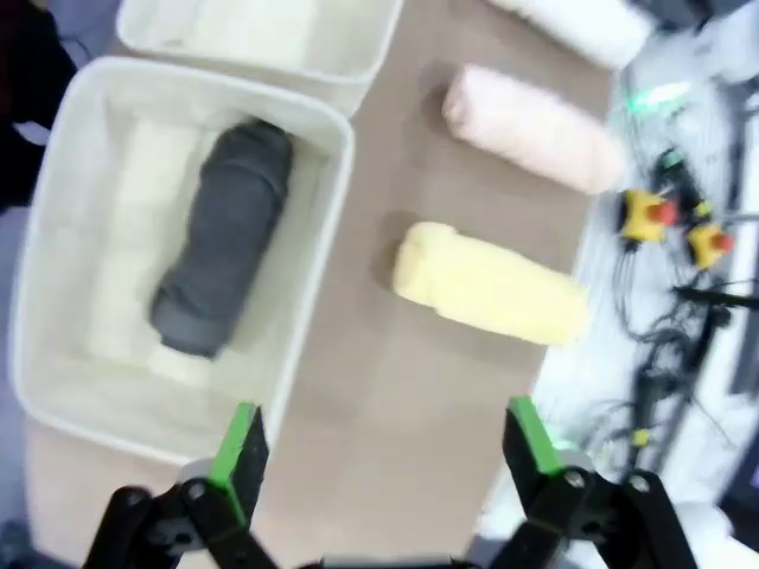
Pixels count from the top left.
Query: Is the yellow towel at pixel column 480, row 285's width under 16 centimeters? (Y/N)
Result: Y.
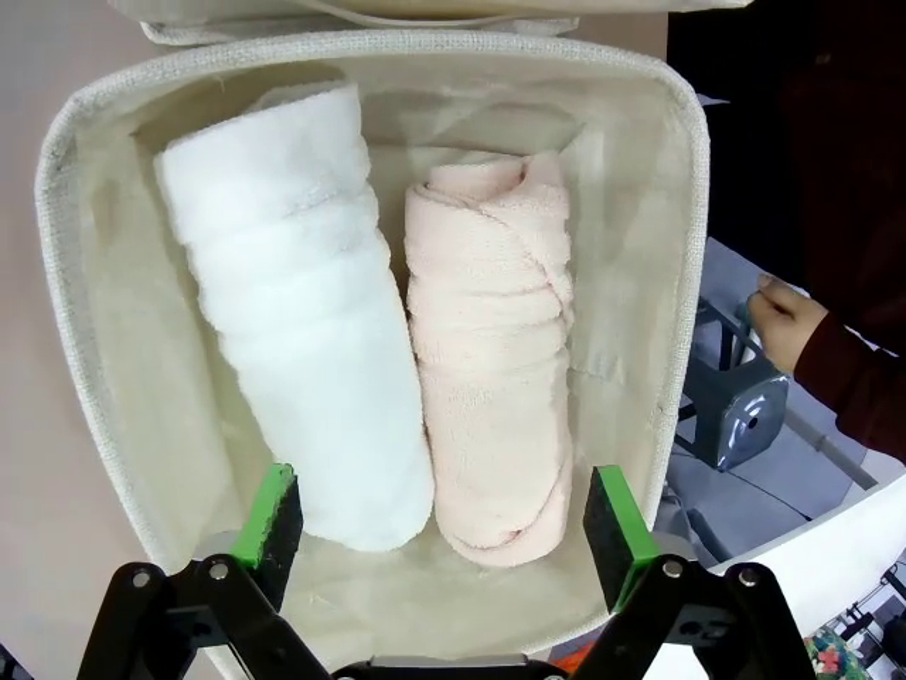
Query: Is the pink towel at pixel column 486, row 225's width under 4 centimeters? (Y/N)
Result: N.
